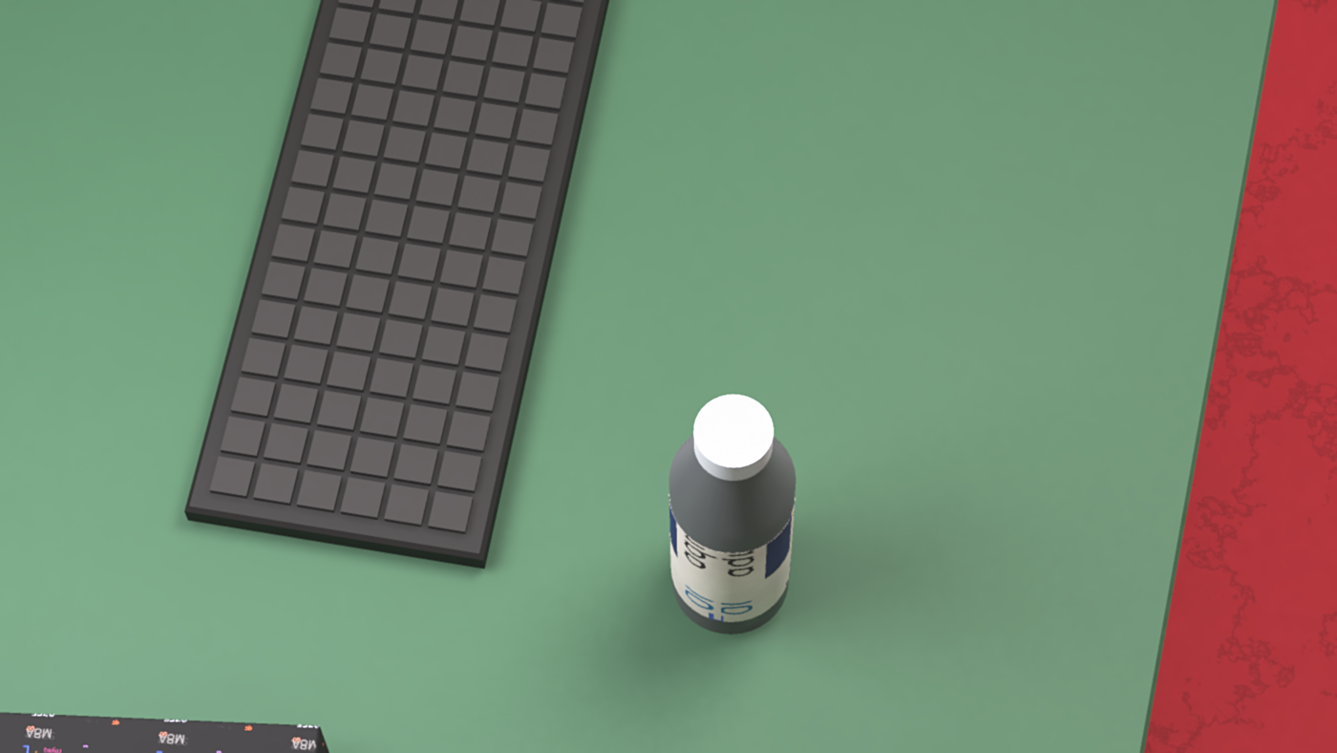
Operator: distance from camera to the point at (286, 273), in metres?
Robot: 1.33
Operator: At what distance from the camera does the bottle near (732, 518) appear, in metres?
Robot: 1.17
Operator: The point at (289, 91) is how far from the camera, in metres?
Robot: 1.39
